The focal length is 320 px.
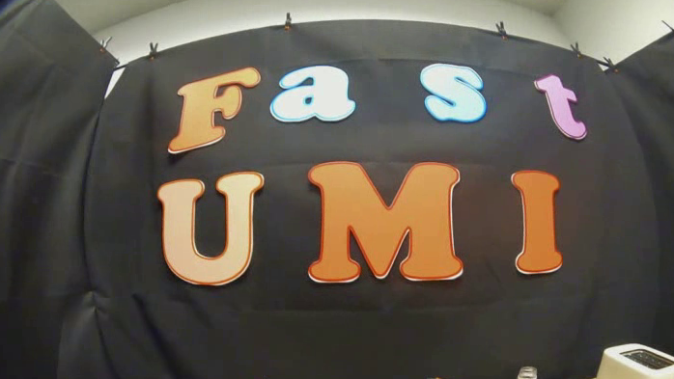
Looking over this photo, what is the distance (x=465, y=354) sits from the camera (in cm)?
54.4

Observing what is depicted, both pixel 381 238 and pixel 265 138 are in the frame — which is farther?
pixel 265 138

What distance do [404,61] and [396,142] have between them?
12.79 inches

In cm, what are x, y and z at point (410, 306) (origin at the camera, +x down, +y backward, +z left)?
(27.4, -59.1, -15.7)

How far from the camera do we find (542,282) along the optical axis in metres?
0.574

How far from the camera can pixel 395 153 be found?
2.316 ft

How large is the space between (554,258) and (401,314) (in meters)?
0.407

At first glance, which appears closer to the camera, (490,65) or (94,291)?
(94,291)

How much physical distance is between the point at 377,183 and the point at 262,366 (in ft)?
1.801

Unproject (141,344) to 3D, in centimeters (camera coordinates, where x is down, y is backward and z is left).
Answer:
(43.9, -60.6, 53.9)

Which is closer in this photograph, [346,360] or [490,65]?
[346,360]

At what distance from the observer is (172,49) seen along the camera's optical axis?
0.949 metres

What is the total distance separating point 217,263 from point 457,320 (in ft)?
1.844

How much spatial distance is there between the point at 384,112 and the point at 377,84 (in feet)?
0.364

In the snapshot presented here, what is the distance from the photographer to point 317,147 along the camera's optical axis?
731 millimetres

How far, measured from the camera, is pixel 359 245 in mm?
640

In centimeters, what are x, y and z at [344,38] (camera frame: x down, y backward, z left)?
(-55.8, -88.0, -1.9)

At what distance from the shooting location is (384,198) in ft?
2.202

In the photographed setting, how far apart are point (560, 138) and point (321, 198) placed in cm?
69.1

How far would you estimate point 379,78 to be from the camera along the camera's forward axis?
798 millimetres

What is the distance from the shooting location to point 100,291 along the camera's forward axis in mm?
606
